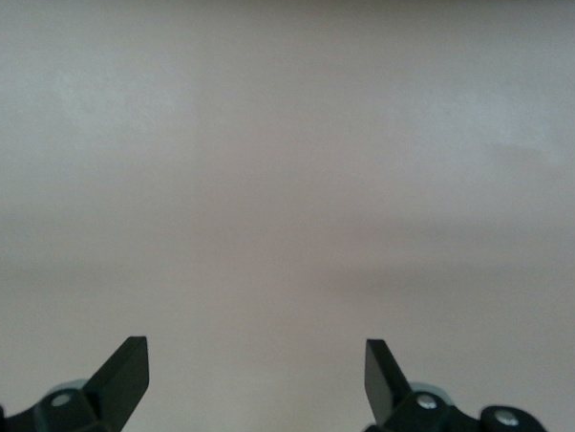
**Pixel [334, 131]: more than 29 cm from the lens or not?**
yep

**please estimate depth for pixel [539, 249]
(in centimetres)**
about 62.0 cm

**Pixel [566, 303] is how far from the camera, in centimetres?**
about 64.1 cm

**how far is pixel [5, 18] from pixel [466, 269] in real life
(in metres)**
about 0.801 m

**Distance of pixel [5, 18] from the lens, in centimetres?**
about 51.8 cm

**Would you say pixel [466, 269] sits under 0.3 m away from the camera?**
nope

